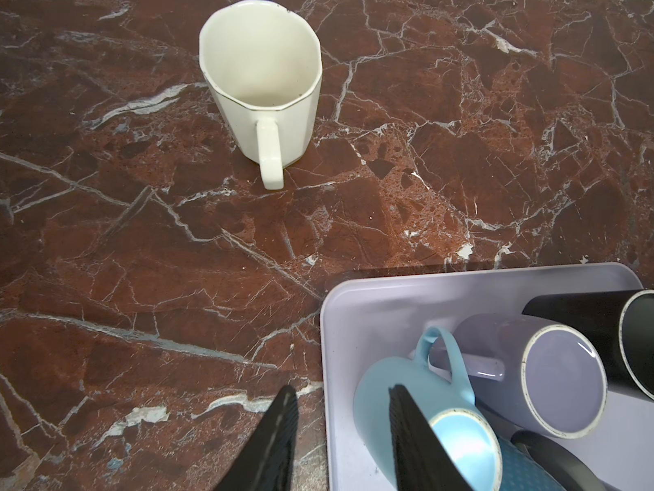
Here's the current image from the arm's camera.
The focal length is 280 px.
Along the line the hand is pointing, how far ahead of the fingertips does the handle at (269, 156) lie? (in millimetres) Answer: That'd be 133 mm.
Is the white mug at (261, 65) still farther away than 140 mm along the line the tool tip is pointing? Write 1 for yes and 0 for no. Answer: 1
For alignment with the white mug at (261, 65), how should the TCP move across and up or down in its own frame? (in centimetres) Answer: Shift 6.9 cm to the left and 11.1 cm up.
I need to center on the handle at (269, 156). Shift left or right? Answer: Looks like left.
